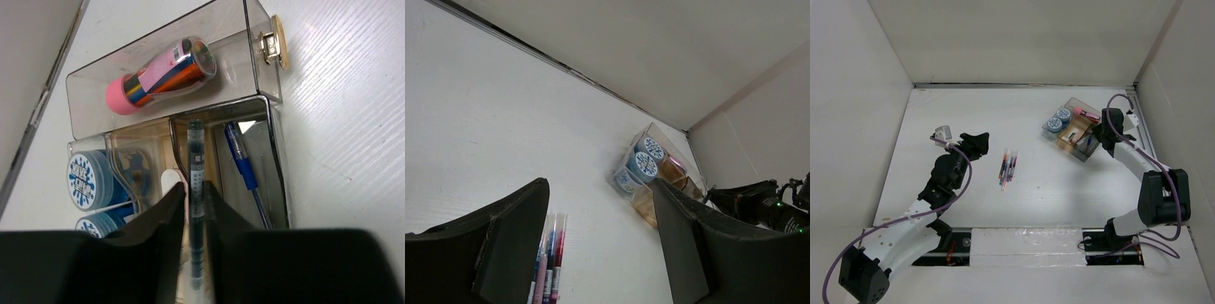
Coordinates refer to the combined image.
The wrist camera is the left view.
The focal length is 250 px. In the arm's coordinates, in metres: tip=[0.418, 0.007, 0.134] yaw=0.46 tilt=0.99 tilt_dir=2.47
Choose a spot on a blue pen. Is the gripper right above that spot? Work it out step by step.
Blue pen: at (244, 164)
Going straight down, the gripper lands at: (256, 172)
Offset right in the image ~ -0.010 m
Offset up in the image ~ 0.007 m
Image right, in the arm's axes = (cos(yaw), sin(yaw)) = (cos(0.46), sin(0.46)) = (0.896, 0.444)
Image up, in the arm's axes = (-sin(yaw), cos(yaw)) = (-0.444, 0.896)
Move = offset right * image right + offset up * image up = -0.010 * (0.896, 0.444) + 0.007 * (-0.444, 0.896) = (-0.012, 0.002) m
Goal = tip + move = (0.418, 0.007) + (-0.012, 0.002) = (0.406, 0.009) m
Length of the move = sqrt((-0.012)**2 + 0.002**2) = 0.012 m
Lined up (within 0.02 m)? 0.012 < 0.02, so yes
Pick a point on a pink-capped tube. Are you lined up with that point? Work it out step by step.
Pink-capped tube: at (161, 74)
Going straight down, the gripper lands at: (256, 172)
Offset right in the image ~ -0.074 m
Offset up in the image ~ 0.091 m
Image right, in the arm's axes = (cos(yaw), sin(yaw)) = (cos(0.46), sin(0.46)) = (0.896, 0.444)
Image up, in the arm's axes = (-sin(yaw), cos(yaw)) = (-0.444, 0.896)
Move = offset right * image right + offset up * image up = -0.074 * (0.896, 0.444) + 0.091 * (-0.444, 0.896) = (-0.107, 0.049) m
Goal = tip + move = (0.418, 0.007) + (-0.107, 0.049) = (0.311, 0.056) m
Length of the move = sqrt((-0.107)**2 + 0.049**2) = 0.118 m
Lined up (within 0.02 m)? 0.118 >= 0.02, so no
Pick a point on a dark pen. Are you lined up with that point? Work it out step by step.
Dark pen: at (195, 158)
Going straight down, the gripper lands at: (256, 172)
Offset right in the image ~ 0.009 m (as if seen from straight overhead; perspective puts the point's pixel left of the landing spot)
Offset up in the image ~ 0.017 m
Image right, in the arm's axes = (cos(yaw), sin(yaw)) = (cos(0.46), sin(0.46)) = (0.896, 0.444)
Image up, in the arm's axes = (-sin(yaw), cos(yaw)) = (-0.444, 0.896)
Move = offset right * image right + offset up * image up = 0.009 * (0.896, 0.444) + 0.017 * (-0.444, 0.896) = (0.001, 0.019) m
Goal = tip + move = (0.418, 0.007) + (0.001, 0.019) = (0.419, 0.026) m
Length of the move = sqrt(0.001**2 + 0.019**2) = 0.019 m
Lined up (within 0.02 m)? 0.019 < 0.02, so yes
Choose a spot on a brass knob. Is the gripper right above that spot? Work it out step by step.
Brass knob: at (276, 42)
Going straight down, the gripper lands at: (256, 172)
Offset right in the image ~ 0.031 m
Offset up in the image ~ 0.101 m
Image right, in the arm's axes = (cos(yaw), sin(yaw)) = (cos(0.46), sin(0.46)) = (0.896, 0.444)
Image up, in the arm's axes = (-sin(yaw), cos(yaw)) = (-0.444, 0.896)
Move = offset right * image right + offset up * image up = 0.031 * (0.896, 0.444) + 0.101 * (-0.444, 0.896) = (-0.017, 0.104) m
Goal = tip + move = (0.418, 0.007) + (-0.017, 0.104) = (0.401, 0.111) m
Length of the move = sqrt((-0.017)**2 + 0.104**2) = 0.105 m
Lined up (within 0.02 m)? 0.105 >= 0.02, so no
